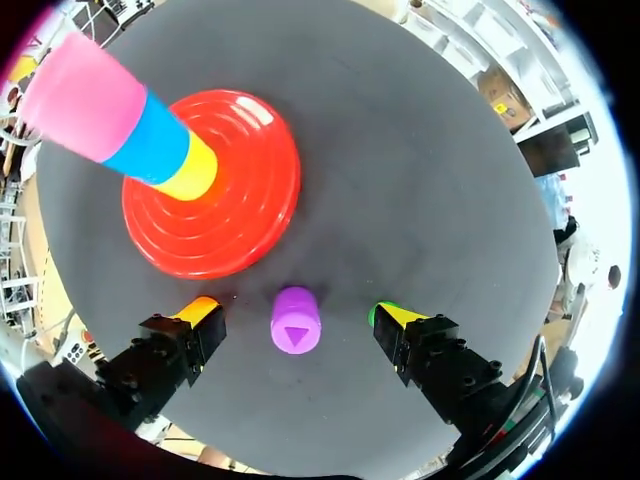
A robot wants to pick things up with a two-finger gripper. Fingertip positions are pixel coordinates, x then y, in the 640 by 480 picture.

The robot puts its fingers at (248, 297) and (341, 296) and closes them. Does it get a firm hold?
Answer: Yes

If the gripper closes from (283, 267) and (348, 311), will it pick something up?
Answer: No

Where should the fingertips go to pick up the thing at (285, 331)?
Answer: [[259, 314], [330, 312]]

